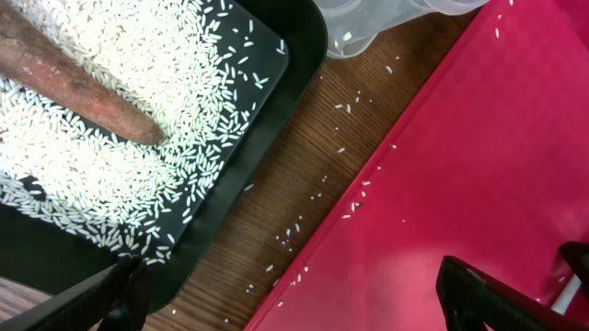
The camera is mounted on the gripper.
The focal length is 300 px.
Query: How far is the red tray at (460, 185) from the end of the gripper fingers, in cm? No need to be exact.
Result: Approximately 20 cm
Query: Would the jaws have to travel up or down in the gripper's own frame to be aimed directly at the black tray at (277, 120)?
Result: Up
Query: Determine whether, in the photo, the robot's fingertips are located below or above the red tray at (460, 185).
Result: Below
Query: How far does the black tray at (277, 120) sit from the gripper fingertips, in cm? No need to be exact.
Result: Approximately 9 cm
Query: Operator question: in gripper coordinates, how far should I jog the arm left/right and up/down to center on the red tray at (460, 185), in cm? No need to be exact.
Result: Right 14 cm, down 5 cm
